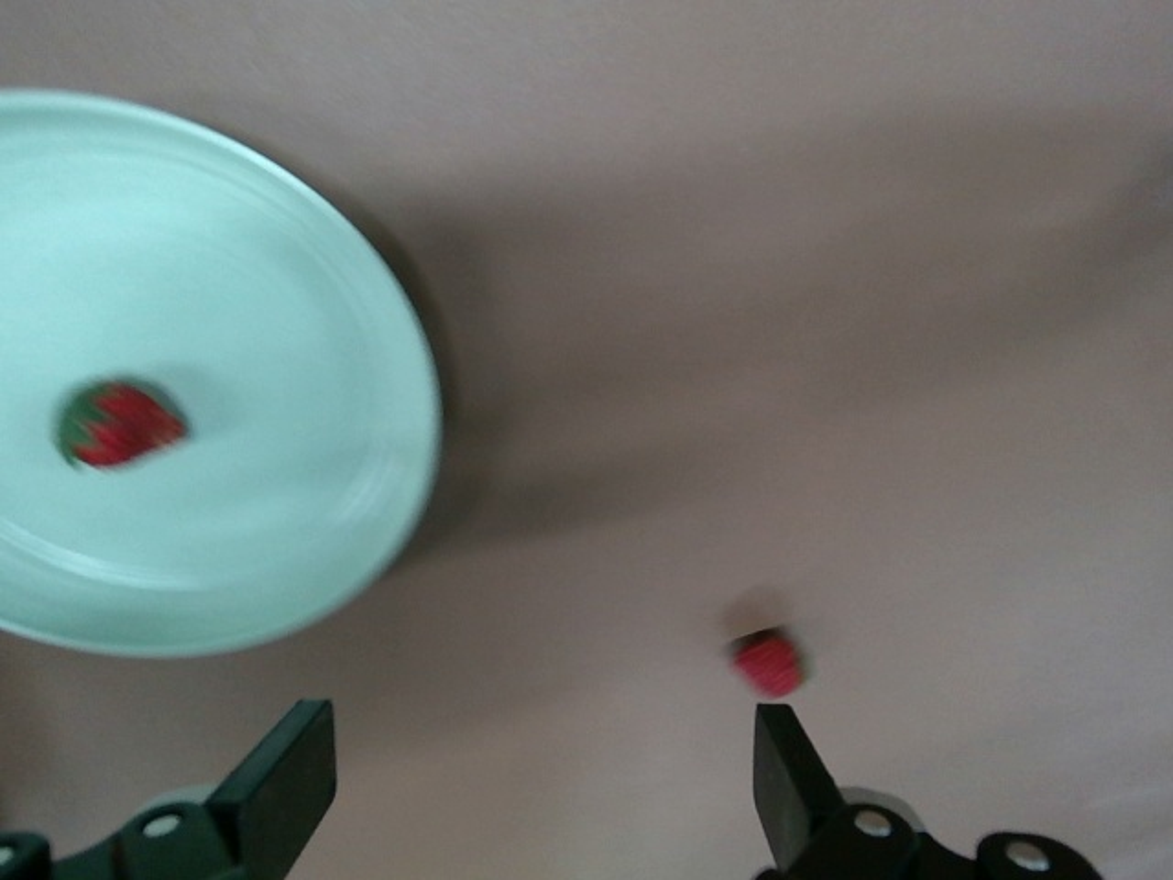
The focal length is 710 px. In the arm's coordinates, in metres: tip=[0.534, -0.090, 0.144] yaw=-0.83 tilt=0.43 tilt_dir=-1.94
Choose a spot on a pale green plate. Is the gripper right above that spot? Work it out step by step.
Pale green plate: at (277, 275)
Going straight down, the gripper lands at: (493, 439)
Error right in the picture ≈ -0.070 m
Error up in the picture ≈ 0.073 m
Picture right, in the arm's axes = (cos(yaw), sin(yaw)) = (cos(-0.83), sin(-0.83)) = (0.675, -0.738)
Picture up, in the arm's axes = (-sin(yaw), cos(yaw)) = (0.738, 0.675)
Move = error right * picture right + error up * picture up = -0.070 * (0.675, -0.738) + 0.073 * (0.738, 0.675) = (0.007, 0.101) m
Goal = tip + move = (0.534, -0.090) + (0.007, 0.101) = (0.541, 0.011) m
Distance to move = sqrt(0.007^2 + 0.101^2) = 0.101 m
Lined up (within 0.02 m)? 0.101 >= 0.02, so no
